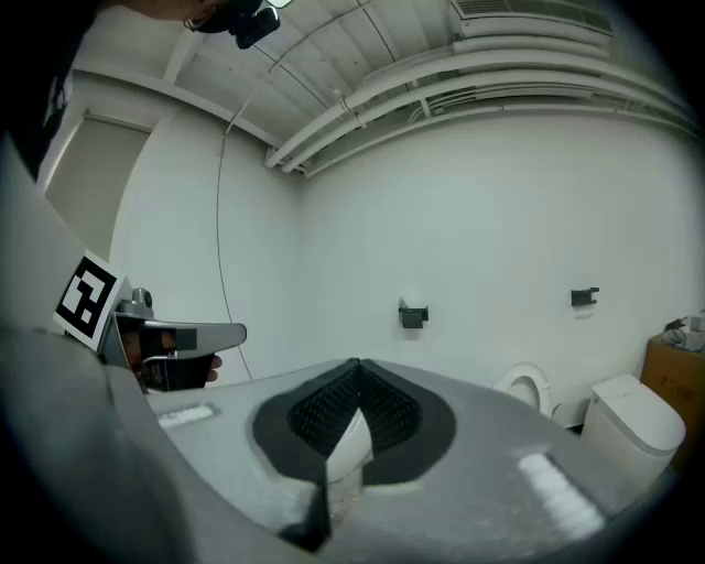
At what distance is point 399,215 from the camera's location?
122.4 centimetres

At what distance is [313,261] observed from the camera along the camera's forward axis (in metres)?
1.66

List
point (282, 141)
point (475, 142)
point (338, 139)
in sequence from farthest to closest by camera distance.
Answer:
point (338, 139), point (282, 141), point (475, 142)

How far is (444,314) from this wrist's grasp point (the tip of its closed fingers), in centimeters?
111.3

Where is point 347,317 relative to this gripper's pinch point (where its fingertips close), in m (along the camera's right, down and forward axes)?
(-0.051, 0.280, 1.302)

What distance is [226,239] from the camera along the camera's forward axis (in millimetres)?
1156

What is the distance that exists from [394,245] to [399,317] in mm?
547

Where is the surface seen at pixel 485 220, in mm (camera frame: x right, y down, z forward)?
(869, -388, 905)

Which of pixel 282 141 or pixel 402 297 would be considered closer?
pixel 402 297

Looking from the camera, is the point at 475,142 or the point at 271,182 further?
the point at 271,182

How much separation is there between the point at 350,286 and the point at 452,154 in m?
1.37

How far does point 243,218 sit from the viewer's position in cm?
129.4

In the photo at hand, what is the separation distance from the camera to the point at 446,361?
3.218 ft

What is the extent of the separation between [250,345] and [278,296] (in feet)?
1.65

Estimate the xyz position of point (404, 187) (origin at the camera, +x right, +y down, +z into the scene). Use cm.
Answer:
(40.6, -73.5, 121.0)

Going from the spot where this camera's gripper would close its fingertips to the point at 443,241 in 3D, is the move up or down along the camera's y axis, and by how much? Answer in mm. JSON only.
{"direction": "up", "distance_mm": 311}

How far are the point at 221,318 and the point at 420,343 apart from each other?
148.7 centimetres

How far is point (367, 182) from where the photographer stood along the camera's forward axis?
1390 mm

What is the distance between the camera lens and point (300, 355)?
1.59 m

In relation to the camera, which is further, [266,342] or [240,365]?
[266,342]

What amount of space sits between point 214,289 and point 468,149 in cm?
223.3

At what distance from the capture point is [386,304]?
4.068 ft

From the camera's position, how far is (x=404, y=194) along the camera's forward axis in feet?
3.96

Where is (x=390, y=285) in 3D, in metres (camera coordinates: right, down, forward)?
(0.272, 0.050, 1.232)

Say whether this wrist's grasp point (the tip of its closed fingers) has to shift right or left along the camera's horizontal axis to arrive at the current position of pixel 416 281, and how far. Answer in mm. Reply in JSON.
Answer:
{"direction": "right", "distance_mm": 449}

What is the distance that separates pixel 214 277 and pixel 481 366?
2.00 meters

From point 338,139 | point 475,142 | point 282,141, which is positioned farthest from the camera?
point 338,139
